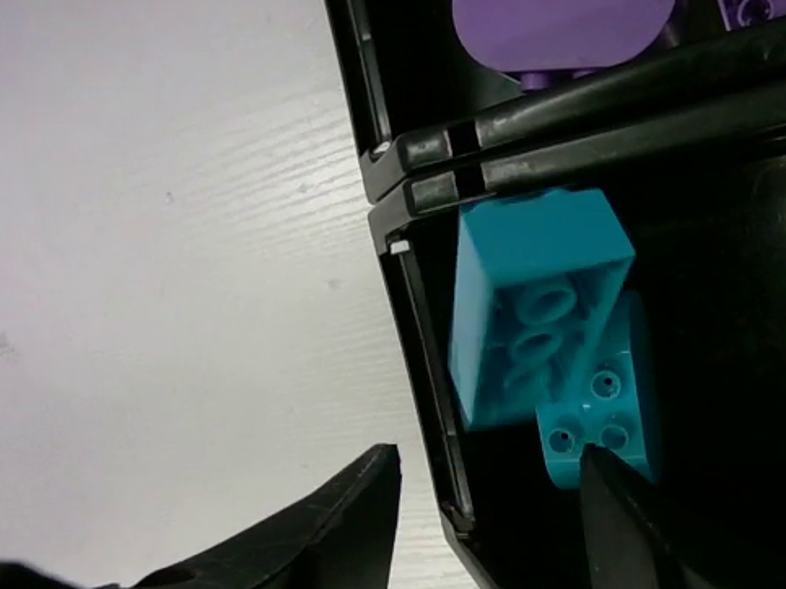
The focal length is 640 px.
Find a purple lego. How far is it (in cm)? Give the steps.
Location: (537, 31)
Edges: (458, 35), (674, 35)
Size in the image = 674 − 458 = 216 px
Physical size ≈ 6.0 cm
Distance from the camera = focal length × physical size ÷ size in the image = 640 × 6.0 ÷ 216 = 17.8 cm
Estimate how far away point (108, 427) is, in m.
0.314
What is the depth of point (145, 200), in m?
0.275
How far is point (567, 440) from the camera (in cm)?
19.6
